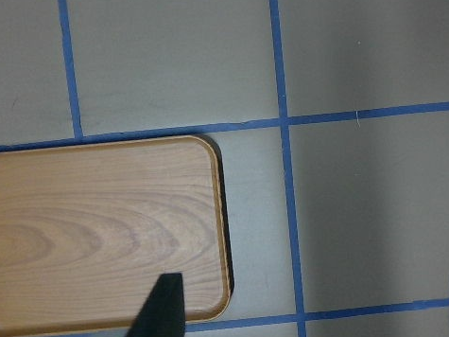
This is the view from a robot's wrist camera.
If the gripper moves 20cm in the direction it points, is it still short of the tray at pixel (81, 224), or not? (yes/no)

yes

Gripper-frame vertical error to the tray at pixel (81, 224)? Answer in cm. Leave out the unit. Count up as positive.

-9.9

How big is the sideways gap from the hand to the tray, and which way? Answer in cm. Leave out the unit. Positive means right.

-24.9

